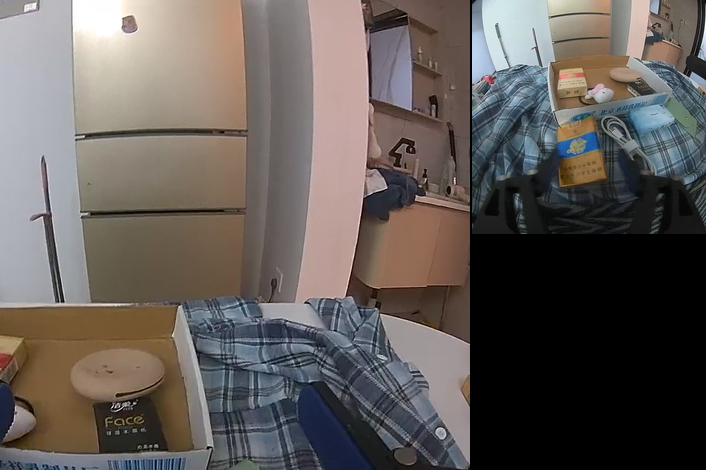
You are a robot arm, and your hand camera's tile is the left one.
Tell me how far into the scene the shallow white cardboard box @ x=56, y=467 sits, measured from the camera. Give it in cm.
15.2
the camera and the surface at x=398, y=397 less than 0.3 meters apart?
Yes.
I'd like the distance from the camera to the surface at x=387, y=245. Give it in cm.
131.0
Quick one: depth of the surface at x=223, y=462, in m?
0.203
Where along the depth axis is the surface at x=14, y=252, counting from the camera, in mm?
1425
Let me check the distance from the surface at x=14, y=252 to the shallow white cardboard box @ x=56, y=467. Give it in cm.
160.9
